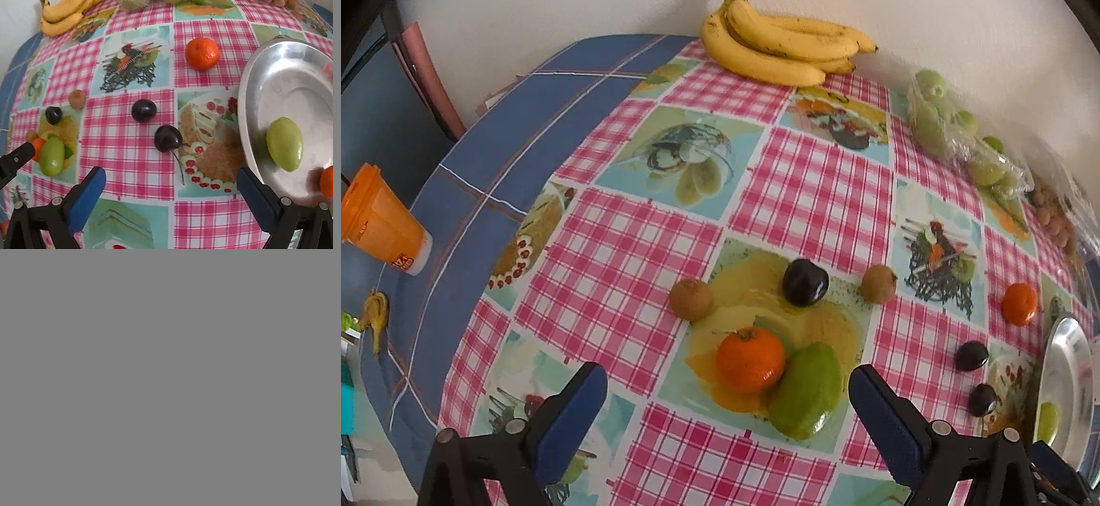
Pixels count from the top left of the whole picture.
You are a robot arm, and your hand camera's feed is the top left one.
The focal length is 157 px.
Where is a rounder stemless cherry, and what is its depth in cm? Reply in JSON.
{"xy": [144, 110], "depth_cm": 15.7}
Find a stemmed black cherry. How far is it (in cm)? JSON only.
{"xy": [168, 138], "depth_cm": 14.7}
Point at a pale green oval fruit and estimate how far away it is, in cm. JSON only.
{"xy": [284, 144], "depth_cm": 11.2}
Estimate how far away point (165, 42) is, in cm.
20.3
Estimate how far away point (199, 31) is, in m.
0.199
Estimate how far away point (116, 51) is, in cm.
21.5
